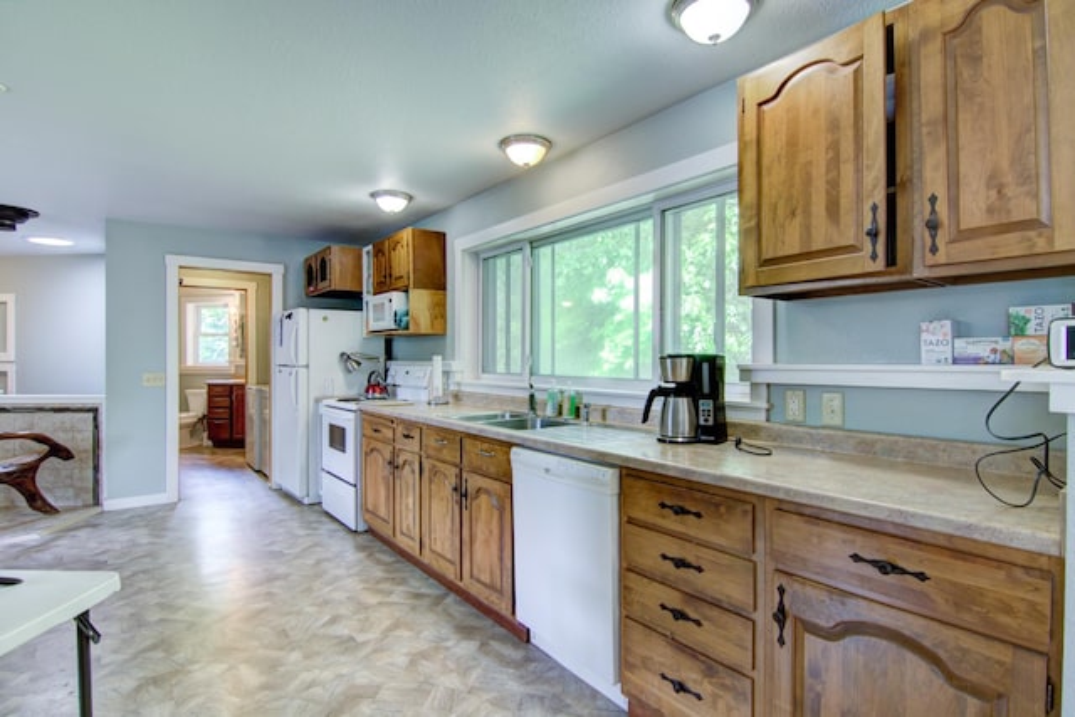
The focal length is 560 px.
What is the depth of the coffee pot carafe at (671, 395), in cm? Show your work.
Opposite edges: (671, 354), (670, 443)
Real size ≈ 32.9 cm
Size in the image = √((671 − 670)² + (443 − 354)²) = 89 px
Depth = focal length × real size ÷ size in the image = 560 × 32.9 ÷ 89 = 207.0 cm
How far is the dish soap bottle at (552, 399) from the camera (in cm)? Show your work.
Opposite edges: (554, 385), (551, 416)
Real size ≈ 16.6 cm
Size in the image = √((554 − 551)² + (416 − 385)²) = 31 px
Depth = focal length × real size ÷ size in the image = 560 × 16.6 ÷ 31 = 299.9 cm
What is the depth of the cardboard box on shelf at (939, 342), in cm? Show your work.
Opposite edges: (937, 320), (937, 365)
Real size ≈ 13.3 cm
Size in the image = 365 − 320 = 45 px
Depth = focal length × real size ÷ size in the image = 560 × 13.3 ÷ 45 = 165.5 cm
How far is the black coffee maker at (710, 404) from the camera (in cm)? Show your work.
Opposite edges: (707, 353), (711, 443)
Real size ≈ 33.1 cm
Size in the image = √((711 − 707)² + (443 − 353)²) = 90 px
Depth = focal length × real size ÷ size in the image = 560 × 33.1 ÷ 90 = 206.0 cm
